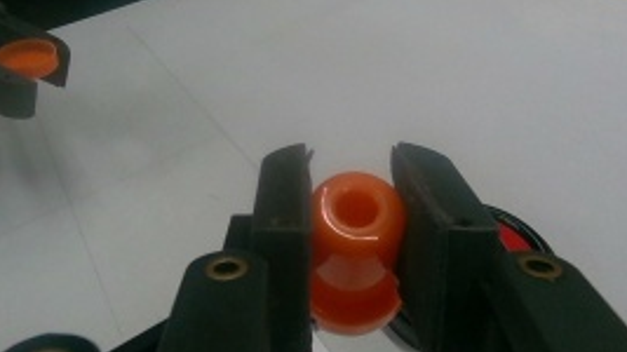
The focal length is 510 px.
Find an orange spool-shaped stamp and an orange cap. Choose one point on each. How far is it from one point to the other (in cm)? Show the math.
Orange spool-shaped stamp: at (358, 210), depth ≈ 9.3 cm
Orange cap: at (29, 55), depth ≈ 24.4 cm
Offset in the image plane ≈ 15.4 cm
Depth offset = 24.4 - 9.3 = 15.1 cm
Distance = √(offset in the image plane² + depth offset²) = √(15.4² + 15.1²) = 21.6 cm
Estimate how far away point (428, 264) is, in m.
0.078
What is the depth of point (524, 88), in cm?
29.7
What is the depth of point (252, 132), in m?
0.299
